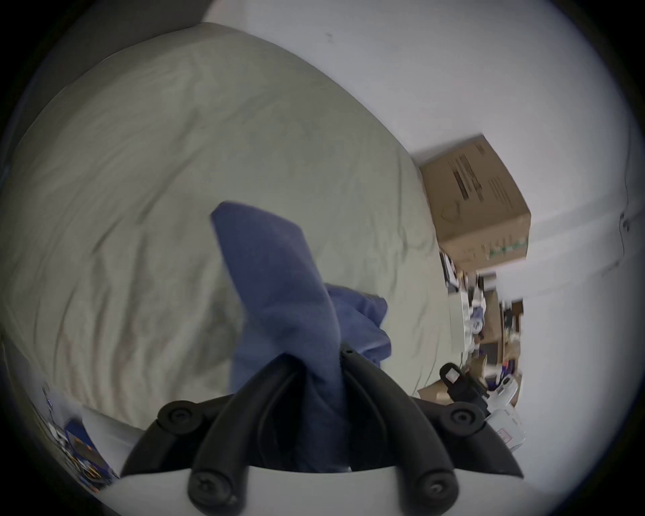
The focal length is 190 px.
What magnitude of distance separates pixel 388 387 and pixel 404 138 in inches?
48.09

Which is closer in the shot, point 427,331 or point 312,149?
point 312,149

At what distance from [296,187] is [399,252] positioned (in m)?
0.330

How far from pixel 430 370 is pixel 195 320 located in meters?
0.654

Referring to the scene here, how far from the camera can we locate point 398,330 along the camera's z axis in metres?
0.411

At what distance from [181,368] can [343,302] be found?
0.791 feet

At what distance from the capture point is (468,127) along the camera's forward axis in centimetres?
70.2

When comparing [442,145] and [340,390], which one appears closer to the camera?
[340,390]

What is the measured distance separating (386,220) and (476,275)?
1.336 m

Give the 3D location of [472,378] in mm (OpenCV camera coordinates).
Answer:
(243, 194, 205)

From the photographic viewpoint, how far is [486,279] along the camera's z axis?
7.017 ft

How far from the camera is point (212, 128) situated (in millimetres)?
235

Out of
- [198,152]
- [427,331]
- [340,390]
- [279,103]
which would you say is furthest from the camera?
[427,331]

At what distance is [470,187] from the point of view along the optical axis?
2.415 feet

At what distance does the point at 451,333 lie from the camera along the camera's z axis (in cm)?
69.2

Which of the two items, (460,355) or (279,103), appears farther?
(460,355)

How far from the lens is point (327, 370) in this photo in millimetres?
78

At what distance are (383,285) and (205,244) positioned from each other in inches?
13.88

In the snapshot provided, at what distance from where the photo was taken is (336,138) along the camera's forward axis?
458 mm

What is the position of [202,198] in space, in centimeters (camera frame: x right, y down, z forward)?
(-15.8, -7.9, 21.0)

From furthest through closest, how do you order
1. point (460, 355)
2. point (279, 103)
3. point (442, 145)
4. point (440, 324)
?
point (442, 145), point (460, 355), point (440, 324), point (279, 103)

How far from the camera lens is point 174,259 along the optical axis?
17.4cm

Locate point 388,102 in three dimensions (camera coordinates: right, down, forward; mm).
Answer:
(335, -798, 723)
